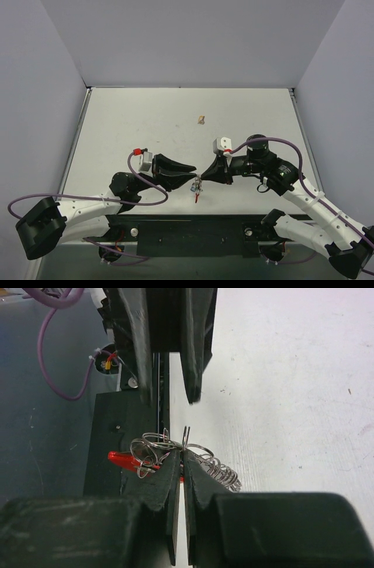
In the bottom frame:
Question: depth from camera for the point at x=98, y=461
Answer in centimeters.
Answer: Somewhere near 42.9 centimeters.

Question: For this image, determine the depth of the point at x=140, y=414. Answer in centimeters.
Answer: It's 46.2 centimeters away.

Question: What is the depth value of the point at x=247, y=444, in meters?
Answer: Around 0.412 meters.

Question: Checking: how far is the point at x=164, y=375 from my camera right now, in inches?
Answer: Roughly 19.6 inches.

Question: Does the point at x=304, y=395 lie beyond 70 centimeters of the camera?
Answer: Nope.

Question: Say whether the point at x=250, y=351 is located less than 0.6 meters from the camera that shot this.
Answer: Yep.

